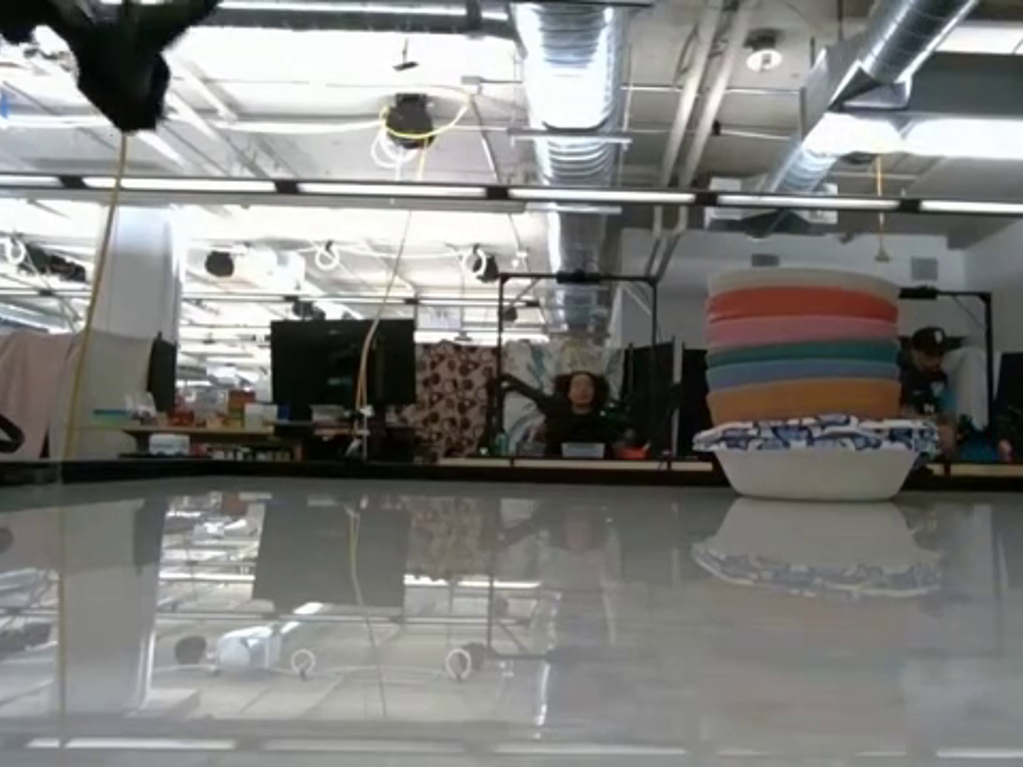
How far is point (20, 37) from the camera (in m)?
0.38
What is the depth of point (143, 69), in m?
0.41
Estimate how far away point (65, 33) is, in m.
0.40
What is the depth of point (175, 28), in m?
0.40
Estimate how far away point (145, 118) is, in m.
0.44
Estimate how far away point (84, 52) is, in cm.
40.8
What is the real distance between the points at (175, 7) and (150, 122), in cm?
7.6
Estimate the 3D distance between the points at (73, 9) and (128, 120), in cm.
6.2
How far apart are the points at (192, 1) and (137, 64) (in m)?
0.05
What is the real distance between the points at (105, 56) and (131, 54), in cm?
1.3
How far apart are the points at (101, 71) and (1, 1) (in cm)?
5.3
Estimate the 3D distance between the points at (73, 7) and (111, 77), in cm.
3.8
